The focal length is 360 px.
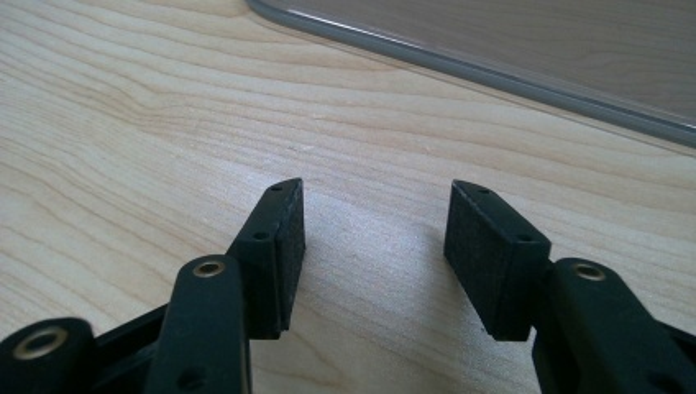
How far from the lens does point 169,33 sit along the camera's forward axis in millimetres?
159

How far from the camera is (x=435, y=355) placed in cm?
9.3

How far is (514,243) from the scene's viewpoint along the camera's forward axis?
66 mm

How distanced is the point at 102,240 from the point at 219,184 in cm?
3.8

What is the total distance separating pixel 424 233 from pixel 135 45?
14.7cm

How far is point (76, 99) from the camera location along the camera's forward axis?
13.9 cm

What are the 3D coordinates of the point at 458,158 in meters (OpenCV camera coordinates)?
(0.039, -0.013, 0.125)

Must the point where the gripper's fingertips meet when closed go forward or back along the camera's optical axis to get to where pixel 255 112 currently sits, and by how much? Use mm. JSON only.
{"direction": "forward", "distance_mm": 23}

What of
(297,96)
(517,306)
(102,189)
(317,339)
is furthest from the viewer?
(297,96)

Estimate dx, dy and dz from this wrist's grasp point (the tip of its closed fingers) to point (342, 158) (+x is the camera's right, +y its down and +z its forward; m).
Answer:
(-0.011, -0.020, 0.012)

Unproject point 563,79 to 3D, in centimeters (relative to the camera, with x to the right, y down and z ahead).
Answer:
(8.8, -4.8, 14.4)

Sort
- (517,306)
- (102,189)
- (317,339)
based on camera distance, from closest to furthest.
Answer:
(517,306), (317,339), (102,189)

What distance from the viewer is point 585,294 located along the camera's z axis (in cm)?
5.9

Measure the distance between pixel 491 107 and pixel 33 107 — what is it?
17.6cm

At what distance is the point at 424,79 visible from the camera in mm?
145

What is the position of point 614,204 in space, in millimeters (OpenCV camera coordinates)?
(88, 3, 116)

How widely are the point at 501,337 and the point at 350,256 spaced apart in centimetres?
4.7

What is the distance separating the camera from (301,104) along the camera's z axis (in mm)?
138

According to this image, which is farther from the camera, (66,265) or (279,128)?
(279,128)

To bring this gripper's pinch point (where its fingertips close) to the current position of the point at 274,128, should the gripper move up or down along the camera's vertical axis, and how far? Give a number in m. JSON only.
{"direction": "up", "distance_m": 0.032}

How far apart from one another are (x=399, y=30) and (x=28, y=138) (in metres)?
0.152

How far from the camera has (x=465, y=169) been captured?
123mm

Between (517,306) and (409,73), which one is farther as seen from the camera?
(409,73)

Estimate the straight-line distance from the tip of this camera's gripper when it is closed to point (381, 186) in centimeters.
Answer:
1.2

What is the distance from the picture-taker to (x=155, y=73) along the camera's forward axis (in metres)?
0.146

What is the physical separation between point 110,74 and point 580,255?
0.608 ft

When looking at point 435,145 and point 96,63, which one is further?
point 96,63
